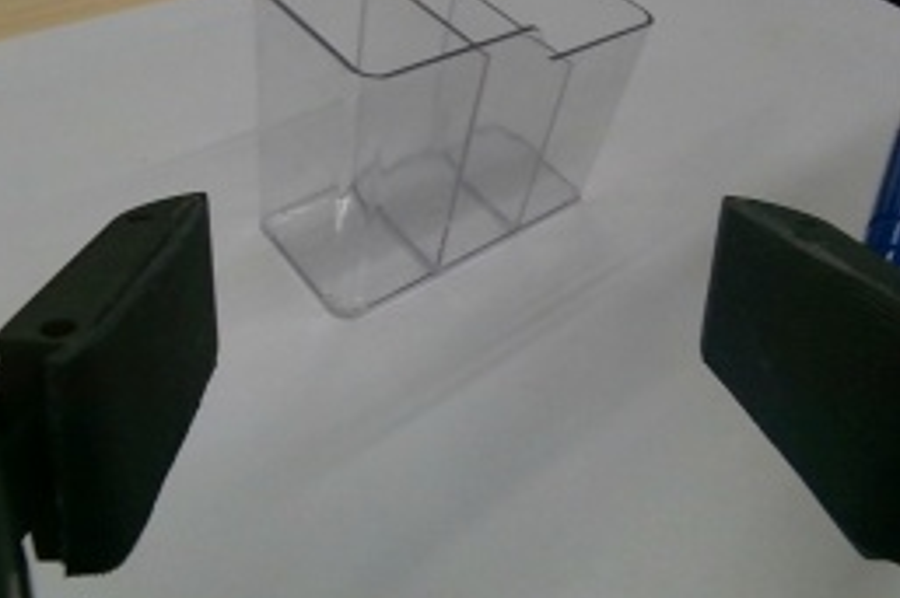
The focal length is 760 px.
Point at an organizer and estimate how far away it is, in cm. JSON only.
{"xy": [400, 194], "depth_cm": 23.6}
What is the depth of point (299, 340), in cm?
25.7
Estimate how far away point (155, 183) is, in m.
0.301
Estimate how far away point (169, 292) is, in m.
0.087
